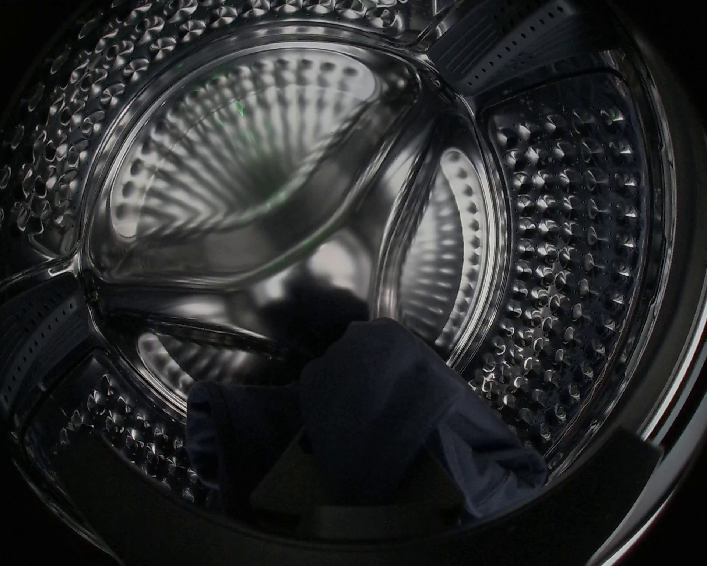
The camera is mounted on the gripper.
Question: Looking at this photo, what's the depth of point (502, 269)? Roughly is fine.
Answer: ~9 inches

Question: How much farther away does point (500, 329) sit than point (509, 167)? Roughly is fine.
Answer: ~2 inches

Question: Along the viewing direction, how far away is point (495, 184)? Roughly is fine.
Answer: ~8 inches

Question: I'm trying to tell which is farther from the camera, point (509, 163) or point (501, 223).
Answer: point (501, 223)

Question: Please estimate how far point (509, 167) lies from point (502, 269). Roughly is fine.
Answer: ~5 inches

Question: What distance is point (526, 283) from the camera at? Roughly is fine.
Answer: ~8 inches

